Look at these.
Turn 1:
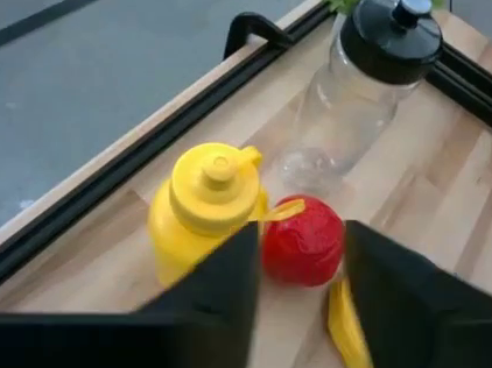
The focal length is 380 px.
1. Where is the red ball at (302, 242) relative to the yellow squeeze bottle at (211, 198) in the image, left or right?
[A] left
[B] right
[B] right
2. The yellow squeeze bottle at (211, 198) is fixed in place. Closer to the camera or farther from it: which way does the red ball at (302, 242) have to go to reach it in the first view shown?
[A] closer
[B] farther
[A] closer
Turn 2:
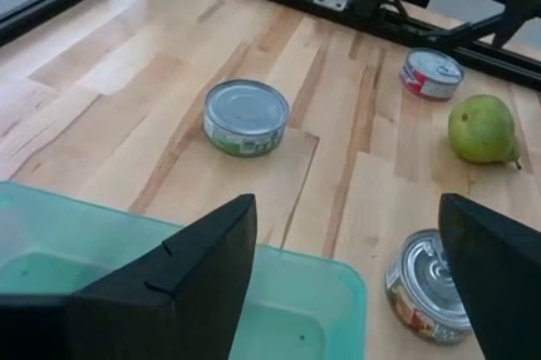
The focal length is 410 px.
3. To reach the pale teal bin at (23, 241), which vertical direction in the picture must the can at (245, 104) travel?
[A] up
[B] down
[B] down
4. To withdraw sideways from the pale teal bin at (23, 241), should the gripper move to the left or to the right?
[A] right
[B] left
[A] right
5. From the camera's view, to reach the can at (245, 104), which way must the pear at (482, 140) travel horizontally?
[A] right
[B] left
[B] left
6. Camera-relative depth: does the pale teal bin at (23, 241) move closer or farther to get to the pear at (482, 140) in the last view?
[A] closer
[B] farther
[B] farther
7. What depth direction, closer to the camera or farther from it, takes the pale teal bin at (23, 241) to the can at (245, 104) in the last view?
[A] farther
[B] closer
[A] farther
